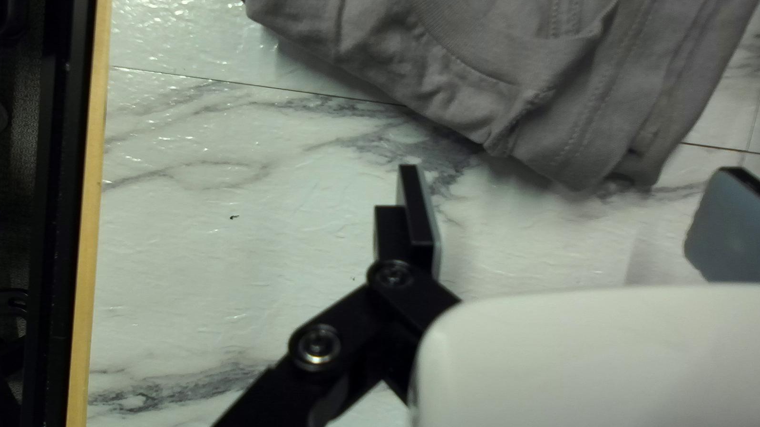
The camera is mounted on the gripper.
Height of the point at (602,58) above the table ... 3.1 cm
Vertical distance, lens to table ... 23.6 cm
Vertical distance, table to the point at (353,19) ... 3.5 cm
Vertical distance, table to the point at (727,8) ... 1.9 cm
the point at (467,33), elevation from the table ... 3.0 cm
